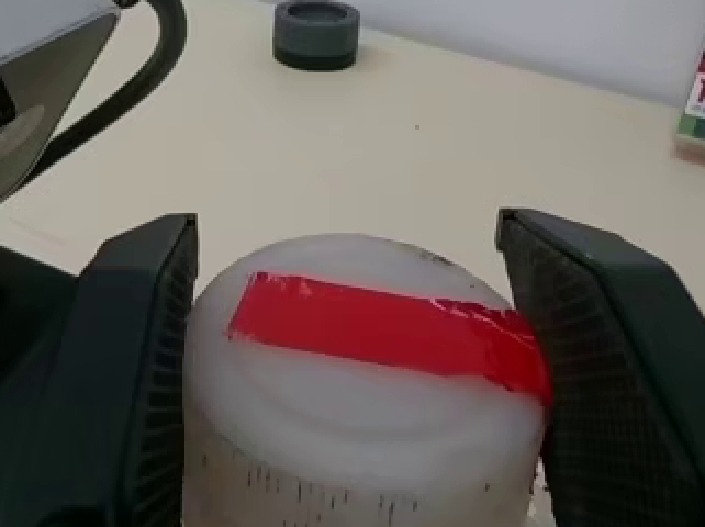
depth to the spot at [352, 477] (millimeters)	79
the cap @ [365, 429] distance to camera (millimeters)	81
which farther the spot at [670, 299] or the spot at [545, 73]	spot at [545, 73]
the spot at [236, 418] range from camera (millimeters)	83
